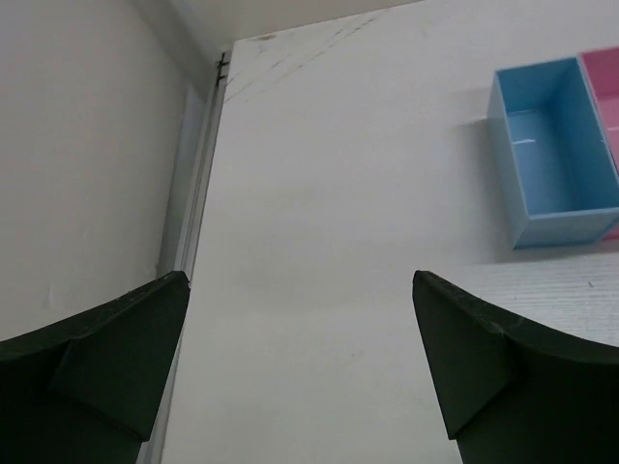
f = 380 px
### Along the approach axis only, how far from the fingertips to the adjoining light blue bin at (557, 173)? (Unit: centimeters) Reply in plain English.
The along-axis distance from the fingertips to the adjoining light blue bin at (557, 173) works out to 21.1 centimeters.

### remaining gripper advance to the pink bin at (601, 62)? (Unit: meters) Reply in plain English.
The along-axis distance from the fingertips to the pink bin at (601, 62) works out to 0.272 meters.

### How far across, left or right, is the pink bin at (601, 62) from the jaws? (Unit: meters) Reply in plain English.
The horizontal offset in the image from the tool tip to the pink bin at (601, 62) is 0.282 meters to the right.

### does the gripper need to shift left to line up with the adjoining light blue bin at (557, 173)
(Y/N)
N

